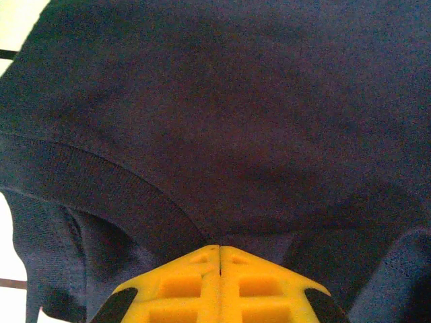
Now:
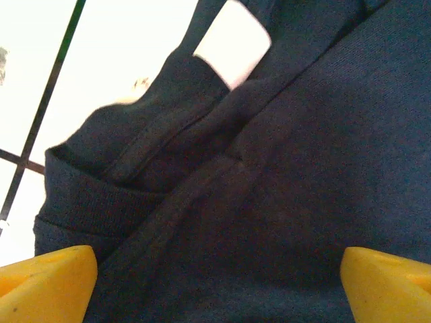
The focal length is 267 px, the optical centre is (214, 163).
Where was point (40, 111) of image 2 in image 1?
out of view
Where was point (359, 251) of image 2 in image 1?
on the gripper
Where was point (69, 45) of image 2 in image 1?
out of view
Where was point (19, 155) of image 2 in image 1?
out of view
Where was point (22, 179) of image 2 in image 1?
out of view
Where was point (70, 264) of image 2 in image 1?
on the gripper
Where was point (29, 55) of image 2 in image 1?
out of view
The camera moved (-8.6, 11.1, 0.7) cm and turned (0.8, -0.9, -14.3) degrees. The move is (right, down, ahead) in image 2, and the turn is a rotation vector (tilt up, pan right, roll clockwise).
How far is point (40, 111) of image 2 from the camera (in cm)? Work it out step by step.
Same point in image 1: out of view, so can't triangulate
Depth by eye ≈ 11.6 cm
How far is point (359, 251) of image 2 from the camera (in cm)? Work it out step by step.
Same point in image 1: it moves with the camera, so can't triangulate
Depth by eye ≈ 8.5 cm
